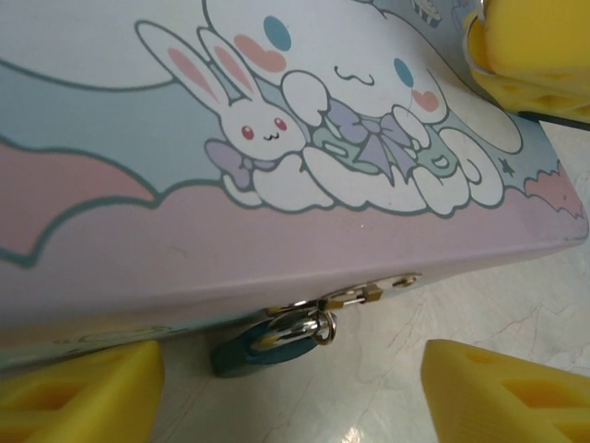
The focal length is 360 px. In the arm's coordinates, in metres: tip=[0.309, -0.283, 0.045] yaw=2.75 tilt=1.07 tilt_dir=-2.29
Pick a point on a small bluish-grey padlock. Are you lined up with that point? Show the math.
Small bluish-grey padlock: pixel (263, 345)
Spot straight below the gripper: (249, 373)
Offset right in the picture ≈ -0.009 m, after correcting for the viewing angle (in raw pixels, the point is right of the landing spot)
Offset up in the picture ≈ 0.003 m
Picture right, in the arm's axes = (cos(yaw), sin(yaw)) = (cos(2.75), sin(2.75)) = (-0.924, 0.382)
Picture up, in the arm's axes = (-sin(yaw), cos(yaw)) = (-0.382, -0.924)
Move = offset right × picture right + offset up × picture up = -0.009 × (-0.924, 0.382) + 0.003 × (-0.382, -0.924) = (0.007, -0.006) m
Target = tip + move = (0.309, -0.283) + (0.007, -0.006) = (0.316, -0.289) m
Distance to move = √(0.007² + (-0.006)²) = 0.009 m
Lined up (within 0.02 m)? 0.009 < 0.02, so yes
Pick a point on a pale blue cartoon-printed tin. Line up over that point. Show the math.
Pale blue cartoon-printed tin: pixel (277, 165)
Spot straight below the gripper: (249, 373)
Offset right in the picture ≈ -0.030 m, after correcting for the viewing angle (in raw pixels, the point is right of the landing spot)
Offset up in the picture ≈ 0.019 m
Picture right, in the arm's axes = (cos(yaw), sin(yaw)) = (cos(2.75), sin(2.75)) = (-0.924, 0.382)
Picture up, in the arm's axes = (-sin(yaw), cos(yaw)) = (-0.382, -0.924)
Move = offset right × picture right + offset up × picture up = -0.030 × (-0.924, 0.382) + 0.019 × (-0.382, -0.924) = (0.020, -0.029) m
Target = tip + move = (0.309, -0.283) + (0.020, -0.029) = (0.329, -0.312) m
Distance to move = √(0.020² + (-0.029)²) = 0.035 m
Already lined up (within 0.02 m)? 0.035 ≥ 0.02, so no
